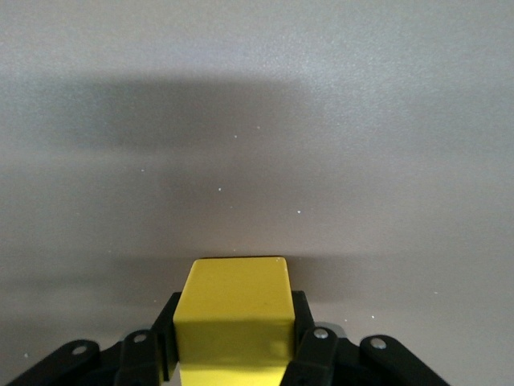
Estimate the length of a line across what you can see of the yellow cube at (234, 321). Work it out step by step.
Real span ≈ 4.8 cm
Endpoints: (173, 321), (294, 321)
Span in pixels = 294 - 173 = 121 px
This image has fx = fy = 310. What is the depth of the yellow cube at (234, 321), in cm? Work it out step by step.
Depth = focal length * real span / span in pixels = 310 * 4.8 / 121 = 12.3 cm
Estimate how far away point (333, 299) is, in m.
0.177
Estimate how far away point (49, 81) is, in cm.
14.3
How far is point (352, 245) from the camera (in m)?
0.167
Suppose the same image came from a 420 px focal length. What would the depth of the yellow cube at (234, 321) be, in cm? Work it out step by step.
Depth = focal length * real span / span in pixels = 420 * 4.8 / 121 = 16.7 cm
